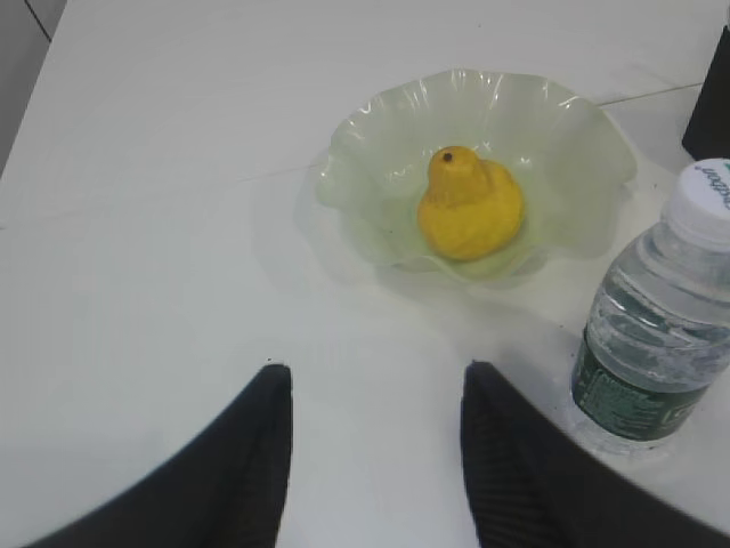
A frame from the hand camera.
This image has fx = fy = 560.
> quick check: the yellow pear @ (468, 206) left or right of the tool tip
Right.
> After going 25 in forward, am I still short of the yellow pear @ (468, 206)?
No.
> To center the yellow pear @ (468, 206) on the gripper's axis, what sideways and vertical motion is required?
6 cm to the right / 3 cm down.
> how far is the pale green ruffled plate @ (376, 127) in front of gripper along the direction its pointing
36 cm.
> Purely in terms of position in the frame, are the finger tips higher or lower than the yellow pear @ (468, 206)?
Lower.
